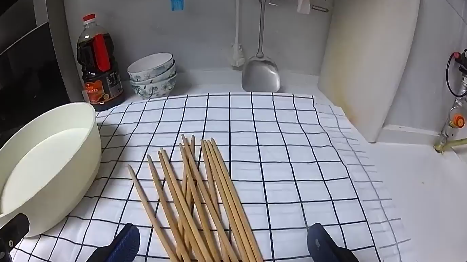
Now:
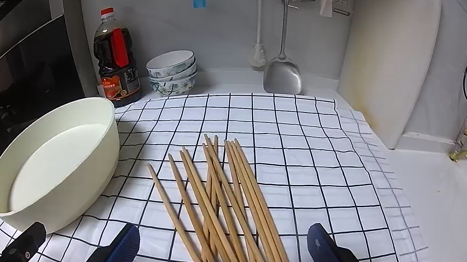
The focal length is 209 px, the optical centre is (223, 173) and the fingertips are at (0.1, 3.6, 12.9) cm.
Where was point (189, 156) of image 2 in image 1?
[167, 156]
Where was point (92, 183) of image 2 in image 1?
[75, 184]
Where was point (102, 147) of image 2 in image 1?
[84, 150]
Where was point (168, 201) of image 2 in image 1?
[145, 200]
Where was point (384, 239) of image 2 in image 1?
[362, 232]
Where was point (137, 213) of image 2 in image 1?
[117, 212]
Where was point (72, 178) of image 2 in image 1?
[57, 179]
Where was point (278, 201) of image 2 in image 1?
[251, 197]
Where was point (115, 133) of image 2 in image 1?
[96, 136]
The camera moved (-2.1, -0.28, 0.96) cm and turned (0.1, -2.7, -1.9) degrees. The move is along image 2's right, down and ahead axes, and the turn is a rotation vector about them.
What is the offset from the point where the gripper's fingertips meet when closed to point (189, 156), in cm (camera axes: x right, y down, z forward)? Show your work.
Match in image 1: (167, 156)
Lens distortion: too large to triangulate
Depth by eye ≈ 30.8 cm
Right of the camera = (x - centre x) * depth / focal length = (189 - 223) * 30.8 / 209 = -5.0 cm
Down from the camera = (y - centre y) * depth / focal length = (156 - 173) * 30.8 / 209 = -2.5 cm
Offset = (right, down, depth) - fingertips = (-5.0, -2.5, 30.8) - (0.1, 3.6, 12.9) = (-5.1, -6.1, 17.9) cm
Would the fingertips close on that exact spot? no
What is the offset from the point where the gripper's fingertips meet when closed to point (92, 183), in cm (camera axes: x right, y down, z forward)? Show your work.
Match in image 1: (75, 184)
Lens distortion: too large to triangulate
Depth by eye ≈ 22.9 cm
Right of the camera ≈ -16.9 cm
Down from the camera ≈ 1.3 cm
Offset = (right, down, depth) - fingertips = (-16.9, 1.3, 22.9) - (0.1, 3.6, 12.9) = (-17.0, -2.3, 10.0) cm
Would the fingertips close on that exact spot? no
